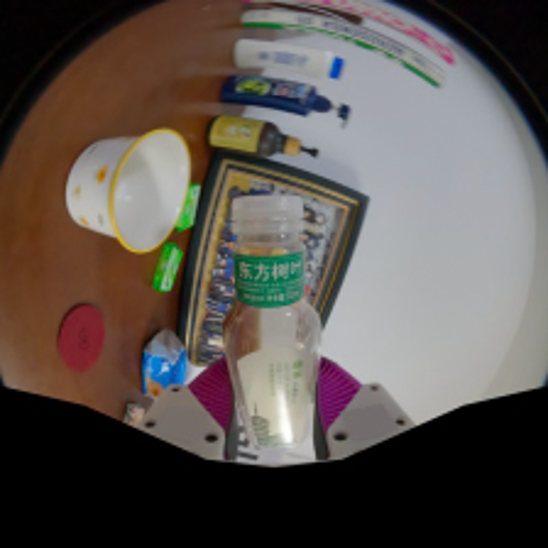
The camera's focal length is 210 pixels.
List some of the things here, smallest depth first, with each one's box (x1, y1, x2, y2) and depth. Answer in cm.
1. white paper bucket: [66, 130, 191, 254], 13.3 cm
2. blue plastic packet: [142, 330, 188, 399], 32.3 cm
3. green small packet: [152, 242, 183, 294], 32.4 cm
4. green small packet: [176, 183, 201, 232], 33.7 cm
5. framed group photo: [179, 152, 369, 367], 44.1 cm

